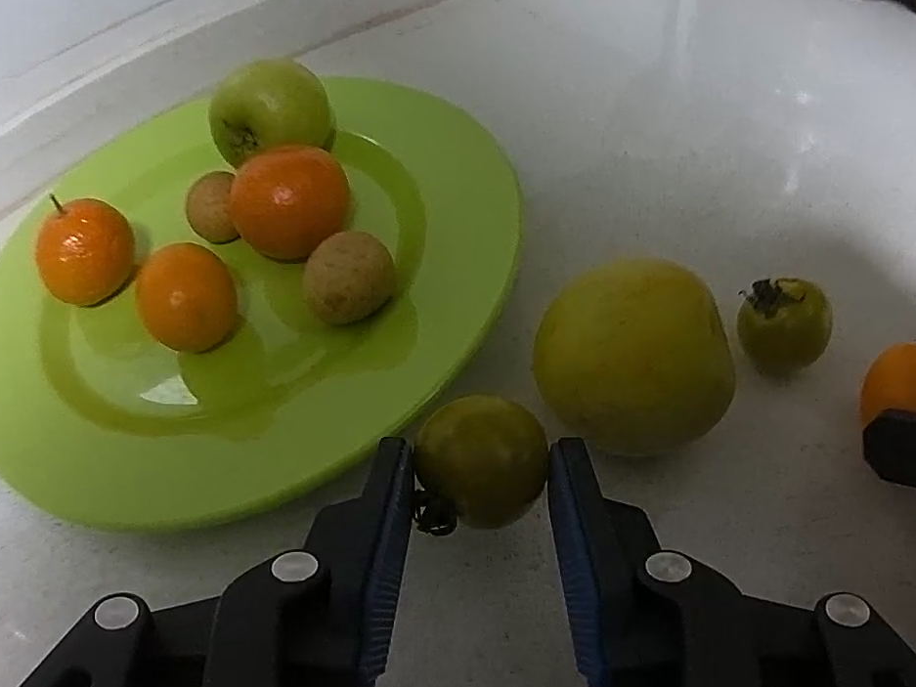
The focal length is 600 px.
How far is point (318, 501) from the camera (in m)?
0.15
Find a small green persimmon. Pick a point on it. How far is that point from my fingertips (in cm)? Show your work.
Where the fingertips would meet: at (478, 459), depth: about 13.1 cm
Small green persimmon: at (483, 457), depth: about 11.4 cm
Forward = object depth - fingertip depth = 11.4 - 13.1 = -1.7 cm
Right of the fingertips: about 0.1 cm
Down from the fingertips: about -0.5 cm
Distance = sqrt(forward^2 + right^2 + down^2) = sqrt((-1.7)^2 + 0.1^2 + (-0.5)^2) = 1.8 cm
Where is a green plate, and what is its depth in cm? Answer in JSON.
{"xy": [468, 245], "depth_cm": 19.0}
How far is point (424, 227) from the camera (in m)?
0.20
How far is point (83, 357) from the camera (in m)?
0.18
